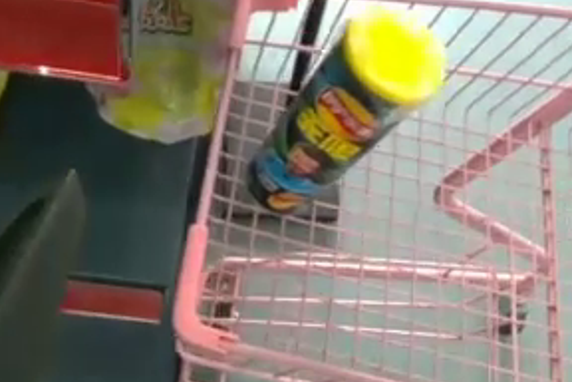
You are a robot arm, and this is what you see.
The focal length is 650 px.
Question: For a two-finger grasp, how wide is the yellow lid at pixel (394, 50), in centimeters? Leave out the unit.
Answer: 6.6

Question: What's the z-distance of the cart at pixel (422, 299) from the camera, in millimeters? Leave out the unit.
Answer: 1183

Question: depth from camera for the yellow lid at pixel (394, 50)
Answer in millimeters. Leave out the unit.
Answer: 399

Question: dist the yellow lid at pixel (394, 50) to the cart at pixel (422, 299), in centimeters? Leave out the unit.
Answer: 84.3

